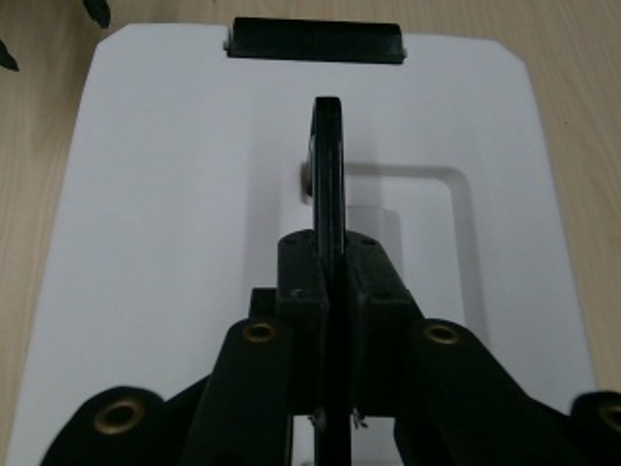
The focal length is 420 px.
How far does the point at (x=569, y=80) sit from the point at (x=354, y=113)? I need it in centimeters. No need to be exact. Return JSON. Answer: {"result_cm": 29}
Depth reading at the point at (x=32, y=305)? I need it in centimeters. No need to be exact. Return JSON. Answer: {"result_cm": 26}
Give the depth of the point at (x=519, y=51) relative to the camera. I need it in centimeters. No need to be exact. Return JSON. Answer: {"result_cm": 37}
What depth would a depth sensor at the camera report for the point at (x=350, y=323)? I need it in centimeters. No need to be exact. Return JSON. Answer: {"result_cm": 9}
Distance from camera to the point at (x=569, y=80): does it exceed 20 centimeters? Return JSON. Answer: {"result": true}
